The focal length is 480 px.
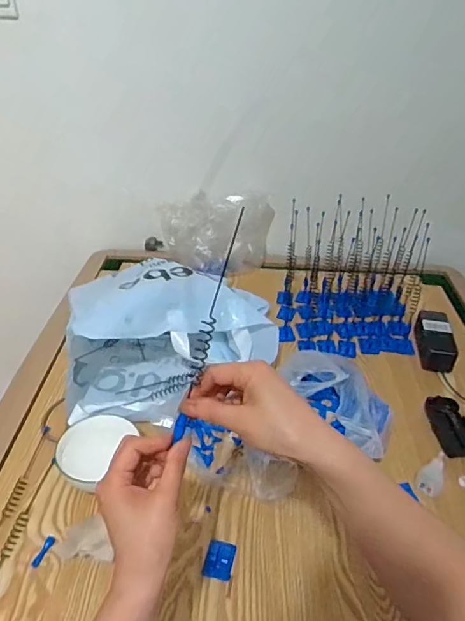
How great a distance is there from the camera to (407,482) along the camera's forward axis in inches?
27.45

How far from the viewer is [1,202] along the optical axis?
1.33 meters

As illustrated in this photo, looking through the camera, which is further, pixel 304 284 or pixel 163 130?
pixel 163 130

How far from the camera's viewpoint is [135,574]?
1.201 ft

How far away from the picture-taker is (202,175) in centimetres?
123.9

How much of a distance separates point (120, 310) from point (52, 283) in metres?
0.66

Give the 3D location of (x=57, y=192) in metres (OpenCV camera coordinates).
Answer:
(-0.473, -0.318, 1.309)

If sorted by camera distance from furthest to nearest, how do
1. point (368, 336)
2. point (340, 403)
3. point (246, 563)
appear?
point (368, 336), point (340, 403), point (246, 563)

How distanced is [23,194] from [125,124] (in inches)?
13.45

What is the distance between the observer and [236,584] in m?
0.58

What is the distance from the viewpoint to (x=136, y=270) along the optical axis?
90.3 cm

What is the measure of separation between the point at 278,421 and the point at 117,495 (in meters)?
0.14

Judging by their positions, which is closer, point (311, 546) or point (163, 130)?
point (311, 546)

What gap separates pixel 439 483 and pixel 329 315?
16.81 inches

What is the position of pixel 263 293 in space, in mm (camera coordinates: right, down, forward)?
(69, -38, 1085)

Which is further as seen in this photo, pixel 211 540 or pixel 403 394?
pixel 403 394

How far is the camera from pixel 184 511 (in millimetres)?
656

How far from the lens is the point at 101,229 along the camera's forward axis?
1.31 metres

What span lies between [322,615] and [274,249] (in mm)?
872

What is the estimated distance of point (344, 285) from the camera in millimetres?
1024

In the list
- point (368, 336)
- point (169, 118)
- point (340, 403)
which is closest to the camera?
point (340, 403)

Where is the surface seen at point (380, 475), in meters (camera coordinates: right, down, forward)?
(0.110, 0.123, 0.360)

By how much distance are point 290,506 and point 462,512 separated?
24.1cm
